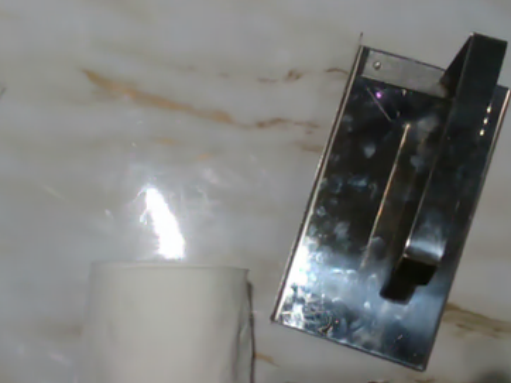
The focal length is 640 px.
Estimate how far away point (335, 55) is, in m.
0.40
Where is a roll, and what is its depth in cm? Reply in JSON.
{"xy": [165, 366], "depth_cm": 30.1}
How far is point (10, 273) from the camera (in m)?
0.39
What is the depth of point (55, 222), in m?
0.39
